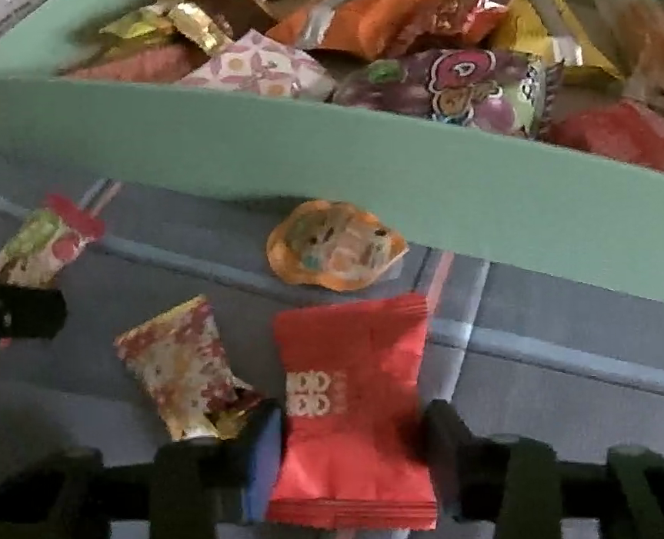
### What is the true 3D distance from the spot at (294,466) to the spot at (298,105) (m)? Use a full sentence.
The distance separating the spot at (294,466) and the spot at (298,105) is roughly 0.111 m.

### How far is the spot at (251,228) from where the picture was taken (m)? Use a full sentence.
Measured from the camera, the spot at (251,228) is 0.224 m away.

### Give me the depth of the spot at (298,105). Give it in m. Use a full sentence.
From the viewpoint of this photo, the spot at (298,105) is 0.180 m away.

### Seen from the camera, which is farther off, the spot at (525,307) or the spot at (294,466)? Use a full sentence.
Between the spot at (525,307) and the spot at (294,466), the more distant from the lens is the spot at (525,307).

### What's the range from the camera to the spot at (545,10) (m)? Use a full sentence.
The depth at the spot at (545,10) is 0.272 m.

